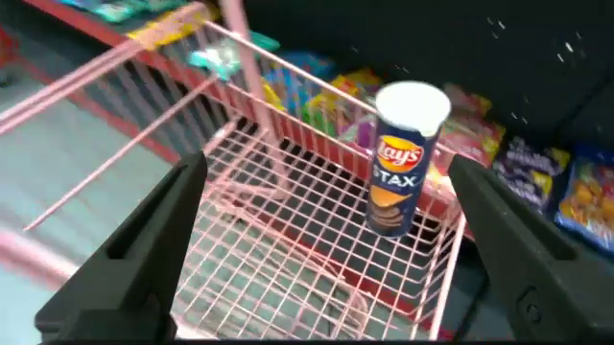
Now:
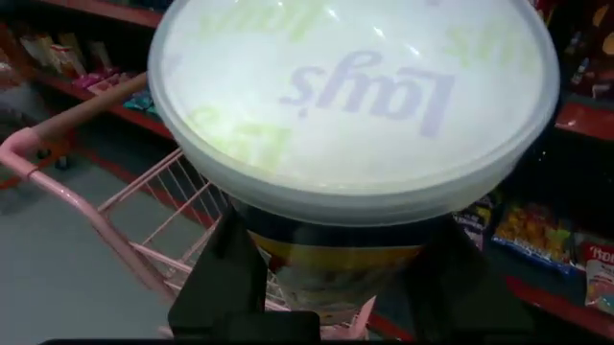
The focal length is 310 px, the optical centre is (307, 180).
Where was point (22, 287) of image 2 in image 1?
out of view
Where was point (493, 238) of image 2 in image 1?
[558, 218]
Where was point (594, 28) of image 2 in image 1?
out of view
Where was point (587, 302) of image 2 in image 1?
out of view
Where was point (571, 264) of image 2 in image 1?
out of view
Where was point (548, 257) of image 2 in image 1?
out of view
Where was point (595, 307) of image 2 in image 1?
out of view
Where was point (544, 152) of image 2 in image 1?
out of view
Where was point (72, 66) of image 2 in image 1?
out of view
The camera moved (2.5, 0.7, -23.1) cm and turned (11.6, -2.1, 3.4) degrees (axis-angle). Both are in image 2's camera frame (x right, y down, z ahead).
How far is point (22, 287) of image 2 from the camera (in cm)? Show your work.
Match in image 1: out of view, so can't triangulate
Depth ≈ 127.9 cm
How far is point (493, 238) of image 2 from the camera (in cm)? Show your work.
Match in image 1: (558, 218)
Lens distortion: small
Corrected for the turn = (558, 218) rotated by (-11.6, 2.1, -3.4) degrees = (593, 270)
Disparity in x = 593 - 493 = 100 px
Pixels from centre = 593 - 307 = 286 px
Depth = (focal length × move right - pixels from centre × move ahead) / disparity = (310 × 2.5 - 286 × (-23.1)) / 100 = (775 - (-6606.6)) / 100 = 7381.6 / 100 = 73.8 cm
